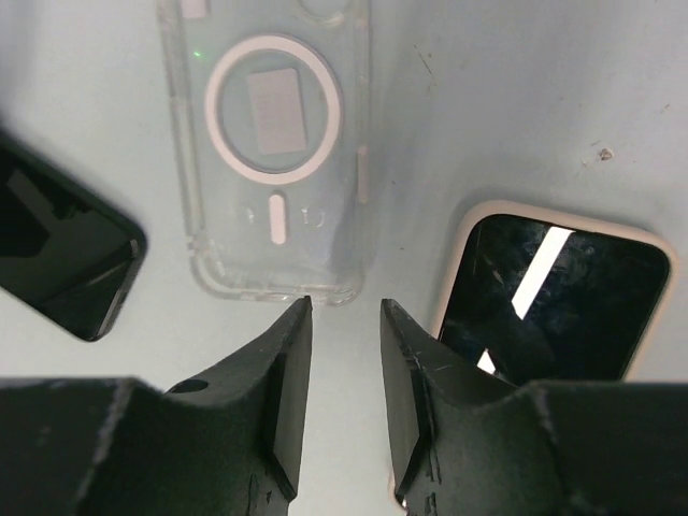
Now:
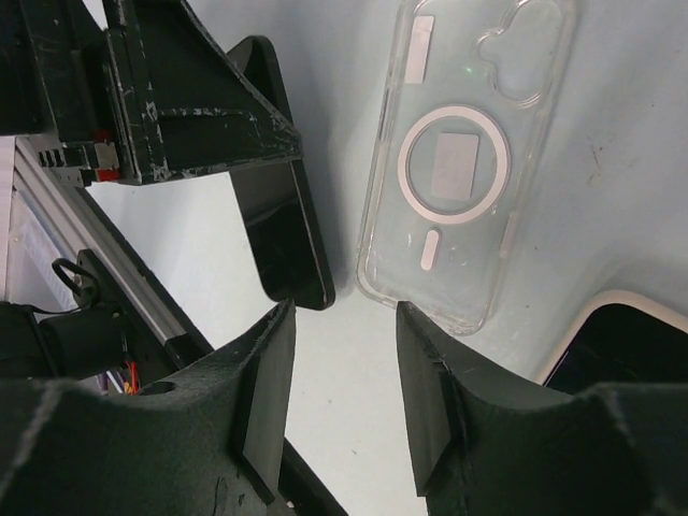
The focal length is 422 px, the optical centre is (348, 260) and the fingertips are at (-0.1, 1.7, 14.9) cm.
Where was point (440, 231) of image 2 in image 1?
[283, 194]
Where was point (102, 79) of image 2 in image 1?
out of view
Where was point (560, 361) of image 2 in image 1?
[453, 294]
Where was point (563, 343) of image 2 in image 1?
[450, 275]
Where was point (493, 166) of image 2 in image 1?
[323, 100]
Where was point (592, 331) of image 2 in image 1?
[475, 251]
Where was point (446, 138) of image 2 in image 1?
[258, 79]
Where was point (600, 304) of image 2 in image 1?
[475, 222]
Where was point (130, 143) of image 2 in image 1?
out of view
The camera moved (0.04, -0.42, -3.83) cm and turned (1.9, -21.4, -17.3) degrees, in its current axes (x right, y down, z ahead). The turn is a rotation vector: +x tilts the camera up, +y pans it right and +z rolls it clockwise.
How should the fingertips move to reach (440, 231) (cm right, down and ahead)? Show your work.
Match in image 1: (283, 194)
Lens distortion: small
Without the rotation = (283, 194) rotated by (-1.9, 21.4, 17.3) degrees = (461, 215)
Parallax in x = 461 - 440 = 21 px
Pixels from centre = 461 - 348 = 113 px
Depth = (focal length * move right - pixels from centre * move ahead) / parallax = (422 * 0.04 - 113 * (-3.83)) / 21 = (16.88 - (-432.79)) / 21 = 449.67 / 21 = 21.4 cm
Right of the camera = (x - centre x) * depth / focal length = (440 - 348) * 21.4 / 422 = 4.7 cm
Down from the camera = (y - centre y) * depth / focal length = (231 - 260) * 21.4 / 422 = -1.5 cm
From the fingertips = (right, down, depth) - fingertips = (4.7, -1.5, 21.4) - (-0.1, 1.7, 14.9) = (4.8, -3.2, 6.5) cm
Would closing now pinch that exact spot? no
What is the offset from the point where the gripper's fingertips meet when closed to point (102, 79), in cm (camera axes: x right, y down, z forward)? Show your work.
Match in image 1: out of view, so can't triangulate
Depth ~ 14.8 cm
Right of the camera ~ -8.8 cm
Down from the camera ~ -6.5 cm
From the fingertips = (right, down, depth) - fingertips = (-8.8, -6.5, 14.8) - (-0.1, 1.7, 14.9) = (-8.7, -8.2, -0.1) cm
Would closing now pinch that exact spot? no
